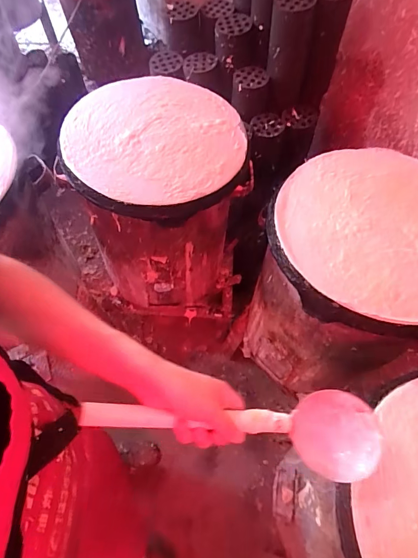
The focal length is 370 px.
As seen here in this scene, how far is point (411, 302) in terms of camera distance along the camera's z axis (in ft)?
1.984

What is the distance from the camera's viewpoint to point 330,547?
588mm

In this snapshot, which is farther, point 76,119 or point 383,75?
point 383,75

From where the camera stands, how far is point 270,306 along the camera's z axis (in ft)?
2.630

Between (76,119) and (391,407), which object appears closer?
(391,407)

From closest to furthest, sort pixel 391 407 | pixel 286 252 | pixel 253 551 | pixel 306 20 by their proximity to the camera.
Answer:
pixel 391 407, pixel 286 252, pixel 306 20, pixel 253 551

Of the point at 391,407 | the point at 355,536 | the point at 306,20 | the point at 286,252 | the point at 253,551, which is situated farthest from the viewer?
the point at 253,551

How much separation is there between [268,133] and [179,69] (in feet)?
1.059

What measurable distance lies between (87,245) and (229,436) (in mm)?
1308

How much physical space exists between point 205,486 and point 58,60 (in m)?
2.029

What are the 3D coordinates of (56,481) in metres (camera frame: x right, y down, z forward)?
(-0.163, 0.215, 0.384)

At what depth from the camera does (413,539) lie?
0.453 m

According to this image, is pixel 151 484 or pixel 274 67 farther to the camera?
pixel 151 484

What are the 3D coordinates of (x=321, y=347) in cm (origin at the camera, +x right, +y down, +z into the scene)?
(22.1, 13.5, 75.4)

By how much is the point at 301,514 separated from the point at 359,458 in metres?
0.349

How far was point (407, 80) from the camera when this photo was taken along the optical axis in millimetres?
1091

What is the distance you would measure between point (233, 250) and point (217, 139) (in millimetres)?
472

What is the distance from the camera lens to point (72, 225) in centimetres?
159.9

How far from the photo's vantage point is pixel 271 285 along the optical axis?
30.07 inches

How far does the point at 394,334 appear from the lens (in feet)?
1.979

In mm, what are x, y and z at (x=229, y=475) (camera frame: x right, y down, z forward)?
(61, 619, 1178)

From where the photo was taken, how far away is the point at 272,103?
3.499ft

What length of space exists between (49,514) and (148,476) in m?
0.878
